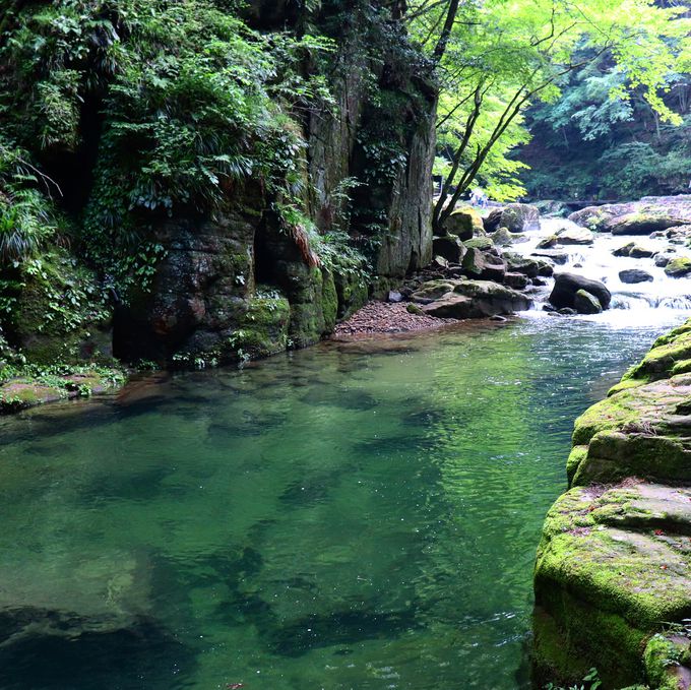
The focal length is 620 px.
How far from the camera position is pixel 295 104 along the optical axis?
1420 centimetres

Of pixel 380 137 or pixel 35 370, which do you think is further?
pixel 380 137

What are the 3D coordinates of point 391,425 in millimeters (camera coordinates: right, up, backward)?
(557, -968, -7520)

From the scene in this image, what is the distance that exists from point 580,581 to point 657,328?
13.4m

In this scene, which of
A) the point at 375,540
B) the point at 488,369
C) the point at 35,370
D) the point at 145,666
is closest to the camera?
the point at 145,666

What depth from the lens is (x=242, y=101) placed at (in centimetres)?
1048

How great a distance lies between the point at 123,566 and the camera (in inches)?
172

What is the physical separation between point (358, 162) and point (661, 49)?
10.2m

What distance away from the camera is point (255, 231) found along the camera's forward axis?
11781mm

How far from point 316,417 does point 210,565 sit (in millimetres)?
3630

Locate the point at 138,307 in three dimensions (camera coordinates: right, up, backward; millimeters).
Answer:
(-3450, 627, -10406)

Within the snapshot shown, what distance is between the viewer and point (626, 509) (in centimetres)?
311

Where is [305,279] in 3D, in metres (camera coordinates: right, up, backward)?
(-0.83, 1.34, -12.85)

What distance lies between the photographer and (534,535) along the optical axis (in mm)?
4672

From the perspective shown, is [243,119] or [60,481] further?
[243,119]

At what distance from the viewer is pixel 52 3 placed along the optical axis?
1020 centimetres

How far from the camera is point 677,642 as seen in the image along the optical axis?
2.26 metres

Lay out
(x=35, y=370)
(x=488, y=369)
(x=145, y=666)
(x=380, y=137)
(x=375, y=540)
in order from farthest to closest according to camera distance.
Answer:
(x=380, y=137), (x=488, y=369), (x=35, y=370), (x=375, y=540), (x=145, y=666)

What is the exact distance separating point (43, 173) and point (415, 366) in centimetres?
696

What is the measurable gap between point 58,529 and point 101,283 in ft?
19.9

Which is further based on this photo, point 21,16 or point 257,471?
point 21,16

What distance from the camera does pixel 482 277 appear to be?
766 inches

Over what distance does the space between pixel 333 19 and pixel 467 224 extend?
10.5 m
